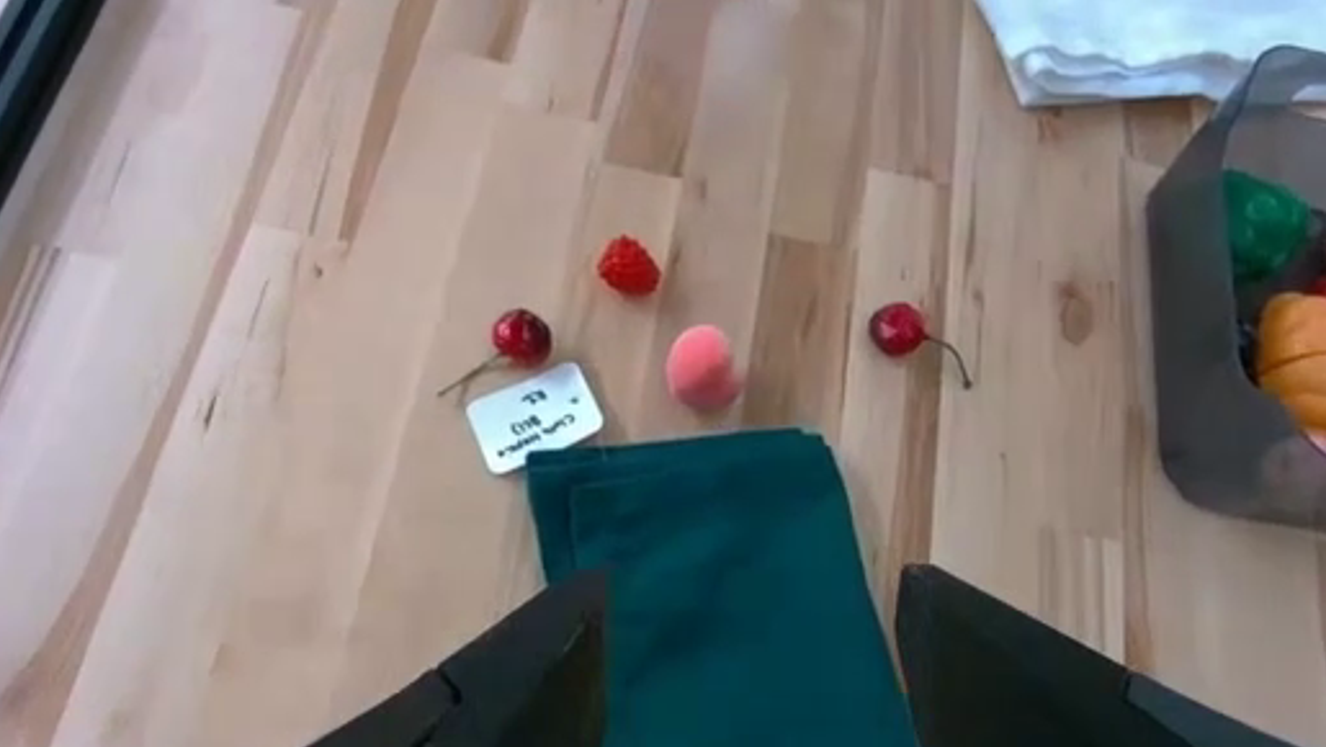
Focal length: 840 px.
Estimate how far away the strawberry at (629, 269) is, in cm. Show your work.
True size ~ 2.8 cm
Edge pixels: (605, 244), (652, 292)
Size in the image = sqrt((652 - 605)**2 + (292 - 244)**2) = 67 px
Distance = focal length * true size / size in the image = 840 * 2.8 / 67 = 35.1 cm
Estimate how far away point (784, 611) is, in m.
0.328
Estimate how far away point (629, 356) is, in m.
0.362
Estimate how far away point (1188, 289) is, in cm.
37.7
